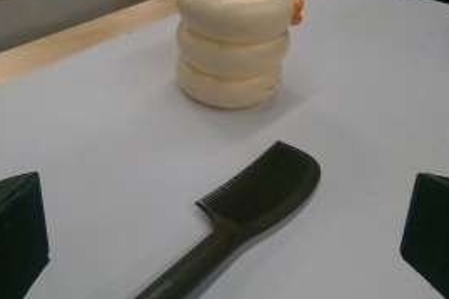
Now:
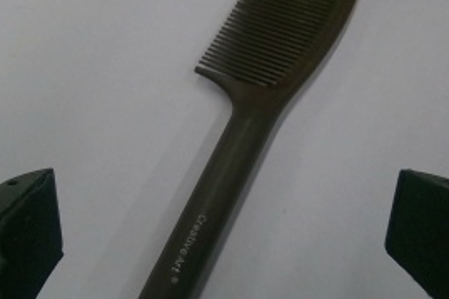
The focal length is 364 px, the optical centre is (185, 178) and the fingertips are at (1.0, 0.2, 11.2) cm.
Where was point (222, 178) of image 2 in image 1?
[190, 265]
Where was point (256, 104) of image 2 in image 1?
[228, 229]
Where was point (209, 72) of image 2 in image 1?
[204, 206]
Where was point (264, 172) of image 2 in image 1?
[221, 280]
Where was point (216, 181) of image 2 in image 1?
[185, 265]
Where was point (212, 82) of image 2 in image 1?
[204, 213]
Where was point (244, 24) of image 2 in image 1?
[234, 186]
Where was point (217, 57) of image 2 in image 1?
[211, 199]
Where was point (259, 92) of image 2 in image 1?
[232, 224]
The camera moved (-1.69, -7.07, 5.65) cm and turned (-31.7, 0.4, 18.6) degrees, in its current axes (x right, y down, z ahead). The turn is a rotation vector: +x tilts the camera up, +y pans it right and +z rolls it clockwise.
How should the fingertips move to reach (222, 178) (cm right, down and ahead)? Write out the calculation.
Same point in image 1: (190, 265)
Lens distortion: small
Without the rotation = (190, 265) rotated by (31.7, -0.4, -18.6) degrees = (182, 56)
Parallax in y = 56 - 178 = -122 px
Pixels from centre = 56 - 178 = -122 px
Depth = (focal length * move down - pixels from centre * move ahead) / parallax = (364 * (-7.07) - (-122) * 5.65) / (-122) = (-2573.48 - (-689.3)) / (-122) = -1884.18 / (-122) = 15.4 cm
Right of the camera = (x - centre x) * depth / focal length = (222 - 185) * 15.4 / 364 = 1.6 cm
Down from the camera = (y - centre y) * depth / focal length = (178 - 178) * 15.4 / 364 = 0.0 cm
Offset = (right, down, depth) - fingertips = (1.6, 0.0, 15.4) - (1.0, 0.2, 11.2) = (0.6, -0.2, 4.2) cm
Between the fingers? no
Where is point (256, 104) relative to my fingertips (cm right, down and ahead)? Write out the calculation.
Same point in image 1: (228, 229)
Lens distortion: small
Without the rotation = (228, 229) rotated by (31.7, -0.4, -18.6) degrees = (209, 3)
Parallax in y = 3 - 104 = -101 px
Pixels from centre = 3 - 178 = -175 px
Depth = (focal length * move down - pixels from centre * move ahead) / parallax = (364 * (-7.07) - (-175) * 5.65) / (-101) = (-2573.48 - (-988.75)) / (-101) = -1584.73 / (-101) = 15.7 cm
Right of the camera = (x - centre x) * depth / focal length = (256 - 185) * 15.7 / 364 = 3.1 cm
Down from the camera = (y - centre y) * depth / focal length = (104 - 178) * 15.7 / 364 = -3.2 cm
Offset = (right, down, depth) - fingertips = (3.1, -3.2, 15.7) - (1.0, 0.2, 11.2) = (2.1, -3.4, 4.5) cm
Between the fingers? no
